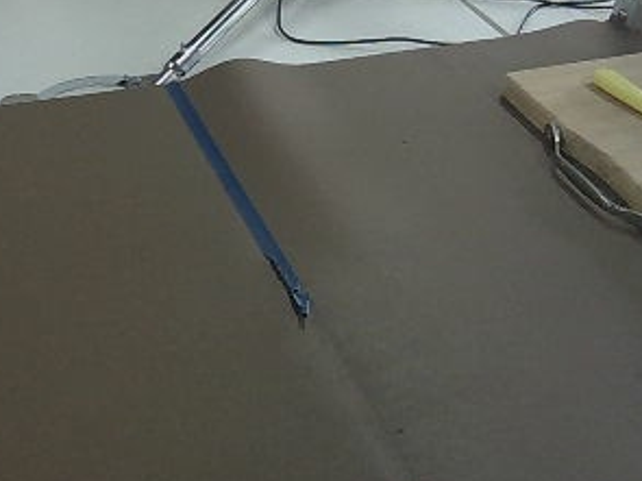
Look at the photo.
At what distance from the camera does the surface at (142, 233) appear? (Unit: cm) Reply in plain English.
The surface at (142, 233) lies at roughly 54.9 cm from the camera.
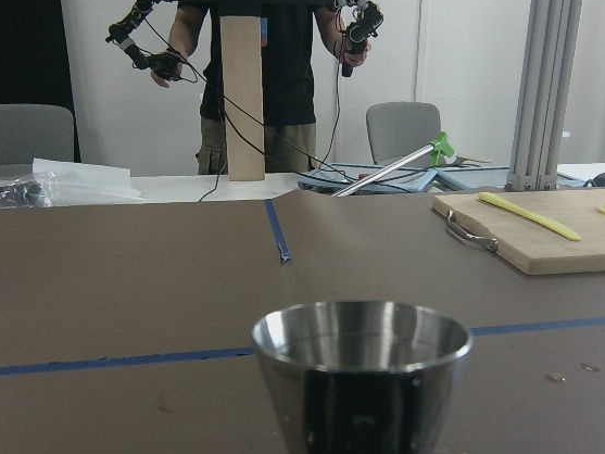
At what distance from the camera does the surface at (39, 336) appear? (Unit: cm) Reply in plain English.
The surface at (39, 336) lies at roughly 35.9 cm from the camera.
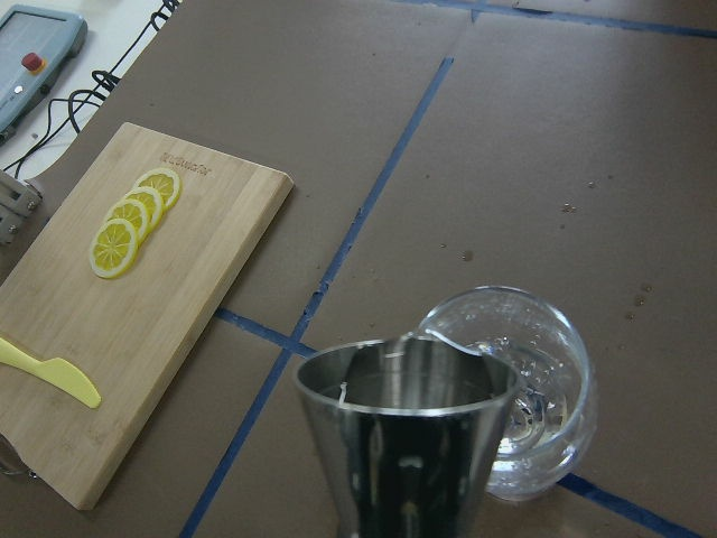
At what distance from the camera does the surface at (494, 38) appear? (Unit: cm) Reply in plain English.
The surface at (494, 38) lies at roughly 50.9 cm from the camera.
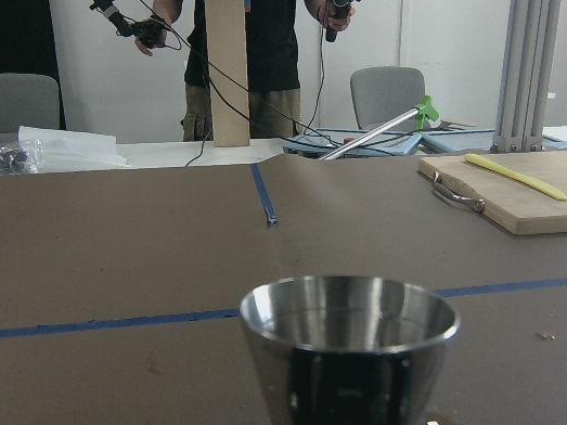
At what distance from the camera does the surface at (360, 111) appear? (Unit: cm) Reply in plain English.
The surface at (360, 111) lies at roughly 226.2 cm from the camera.
